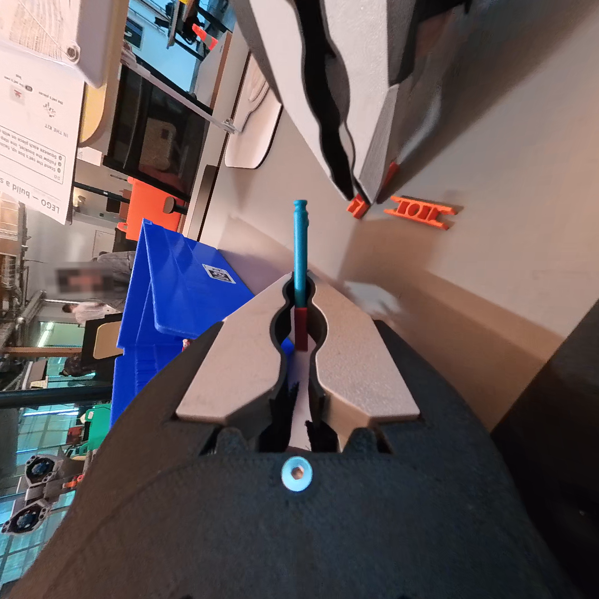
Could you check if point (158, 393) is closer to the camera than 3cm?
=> no
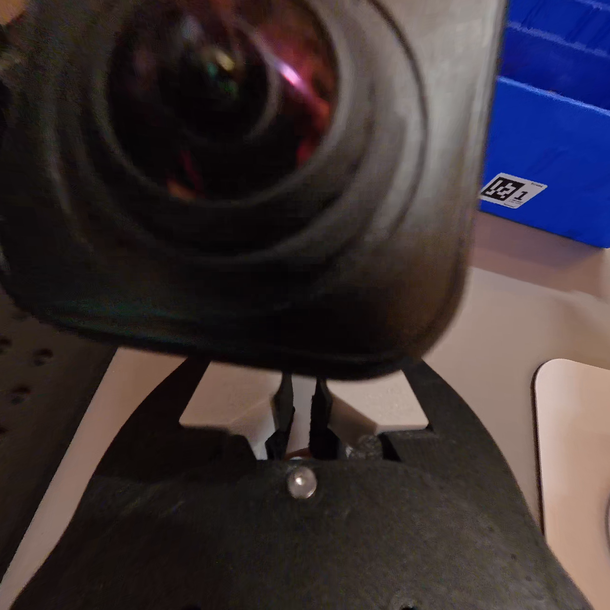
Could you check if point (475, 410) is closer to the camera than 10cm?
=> no
